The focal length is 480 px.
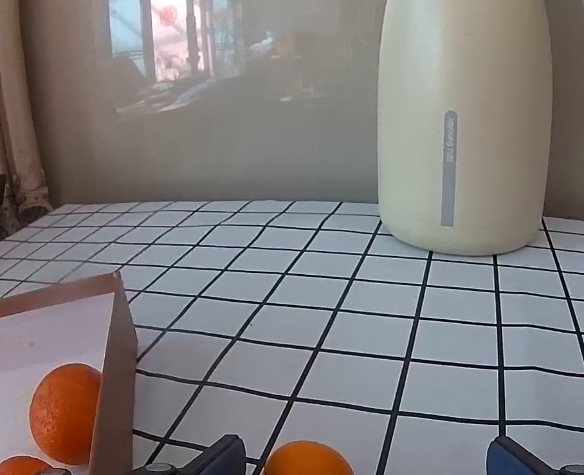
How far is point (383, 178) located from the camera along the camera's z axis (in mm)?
356

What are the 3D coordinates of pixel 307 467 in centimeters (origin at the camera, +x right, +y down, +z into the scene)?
(0.3, 7.0, 13.5)

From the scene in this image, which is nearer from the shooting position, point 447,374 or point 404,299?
point 447,374

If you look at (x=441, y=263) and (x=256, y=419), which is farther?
(x=441, y=263)

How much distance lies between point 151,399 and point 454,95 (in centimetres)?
25.1

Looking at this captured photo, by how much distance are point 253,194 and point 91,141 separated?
0.796ft

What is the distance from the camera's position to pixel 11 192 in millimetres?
596

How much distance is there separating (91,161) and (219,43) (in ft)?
0.775

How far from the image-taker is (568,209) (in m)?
0.408

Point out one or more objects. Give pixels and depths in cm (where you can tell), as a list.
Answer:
- tall cream thermos jug (465,96): 28.7 cm
- shallow cardboard box (115,347)

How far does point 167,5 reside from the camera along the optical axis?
486 mm

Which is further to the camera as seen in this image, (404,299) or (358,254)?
(358,254)

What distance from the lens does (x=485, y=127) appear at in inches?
11.42

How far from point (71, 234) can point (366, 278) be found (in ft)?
1.064

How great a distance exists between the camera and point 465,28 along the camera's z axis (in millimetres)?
276

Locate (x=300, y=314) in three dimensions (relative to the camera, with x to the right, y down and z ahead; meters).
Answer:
(0.005, 0.044, 0.275)

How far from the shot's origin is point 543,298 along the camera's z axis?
26.5 centimetres

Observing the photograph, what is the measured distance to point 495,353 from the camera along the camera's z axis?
22.1 centimetres
